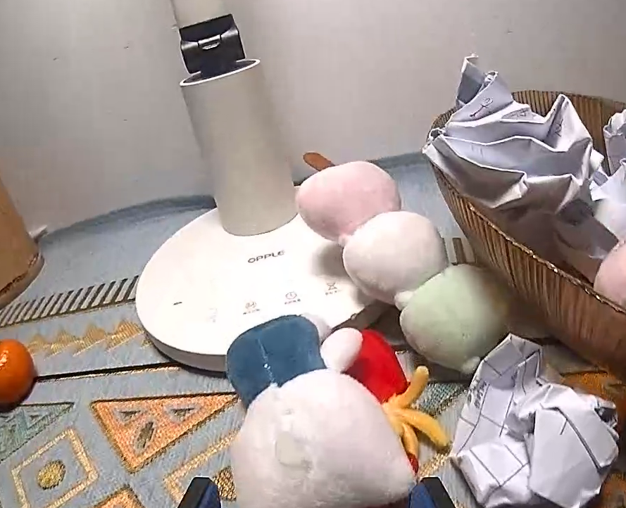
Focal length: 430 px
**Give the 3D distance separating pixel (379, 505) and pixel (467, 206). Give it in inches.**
Approximately 4.1 in

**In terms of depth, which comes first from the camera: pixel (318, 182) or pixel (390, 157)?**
Pixel (318, 182)

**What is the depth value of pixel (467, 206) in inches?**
Approximately 5.8 in

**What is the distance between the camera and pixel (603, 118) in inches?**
Approximately 10.4 in

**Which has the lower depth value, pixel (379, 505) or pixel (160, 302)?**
Pixel (379, 505)

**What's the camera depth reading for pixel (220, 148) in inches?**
Approximately 9.2 in

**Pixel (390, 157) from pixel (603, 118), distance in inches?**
Approximately 6.6 in

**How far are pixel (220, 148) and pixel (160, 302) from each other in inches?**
Approximately 3.6 in

